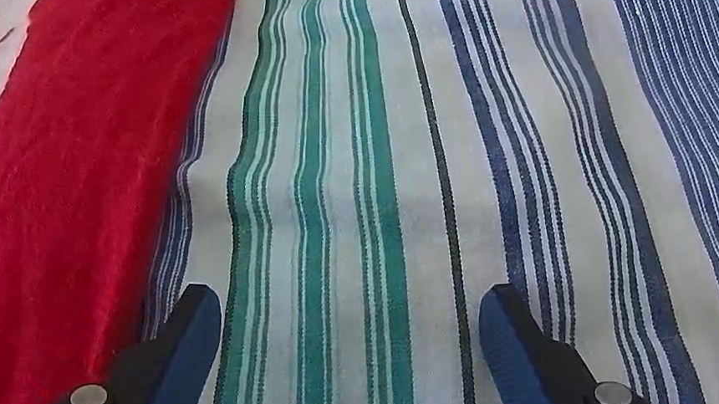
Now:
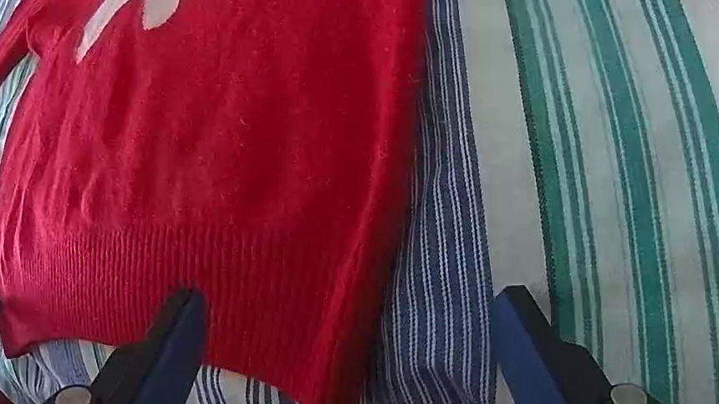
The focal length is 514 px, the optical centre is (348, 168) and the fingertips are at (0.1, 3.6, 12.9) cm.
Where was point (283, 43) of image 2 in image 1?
[27, 253]
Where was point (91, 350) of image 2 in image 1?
out of view
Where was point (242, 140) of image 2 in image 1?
out of view
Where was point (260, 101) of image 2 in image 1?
out of view
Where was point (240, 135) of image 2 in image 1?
out of view
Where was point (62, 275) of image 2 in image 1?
out of view
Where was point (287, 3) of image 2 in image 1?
[39, 209]
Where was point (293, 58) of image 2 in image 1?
[31, 273]
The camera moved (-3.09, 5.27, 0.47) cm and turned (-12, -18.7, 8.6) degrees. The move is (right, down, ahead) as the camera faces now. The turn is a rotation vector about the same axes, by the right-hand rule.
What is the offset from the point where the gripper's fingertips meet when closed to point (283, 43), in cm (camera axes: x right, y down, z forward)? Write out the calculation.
Match in image 1: (27, 253)
Lens distortion: too large to triangulate
Depth by eye ~ 18.0 cm
Right of the camera ~ -2.4 cm
Down from the camera ~ -4.5 cm
Offset = (right, down, depth) - fingertips = (-2.4, -4.5, 18.0) - (0.1, 3.6, 12.9) = (-2.5, -8.1, 5.1) cm
If I closed now, would that point be between the fingertips? no
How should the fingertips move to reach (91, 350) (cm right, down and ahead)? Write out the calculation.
Match in image 1: out of view, so can't triangulate
Depth by eye ~ 21.7 cm
Right of the camera ~ -12.6 cm
Down from the camera ~ 8.9 cm
Offset = (right, down, depth) - fingertips = (-12.6, 8.9, 21.7) - (0.1, 3.6, 12.9) = (-12.7, 5.3, 8.8) cm
If I closed now, would that point be between the fingertips? no
